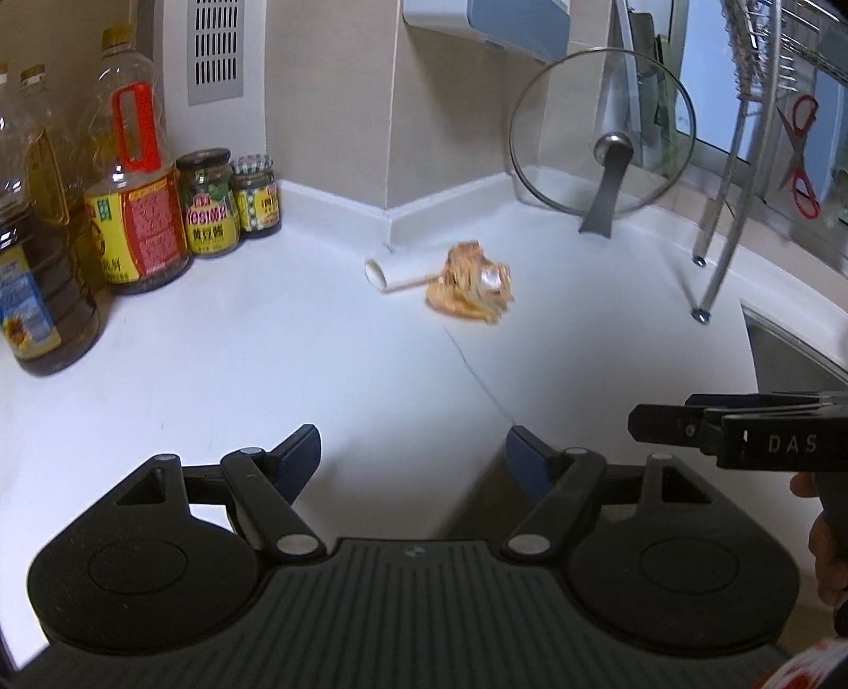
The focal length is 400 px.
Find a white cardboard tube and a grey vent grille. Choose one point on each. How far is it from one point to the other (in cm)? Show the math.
White cardboard tube: pixel (404, 268), depth ≈ 38.4 cm
Grey vent grille: pixel (216, 22), depth ≈ 32.0 cm
Gap across the image ≈ 39.1 cm
Depth gap = 38.4 - 32.0 = 6.4 cm
Total distance = √(gap across the image² + depth gap²) = √(39.1² + 6.4²) = 39.6 cm
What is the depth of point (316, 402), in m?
0.27
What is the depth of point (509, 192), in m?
0.63
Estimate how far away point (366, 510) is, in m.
0.21
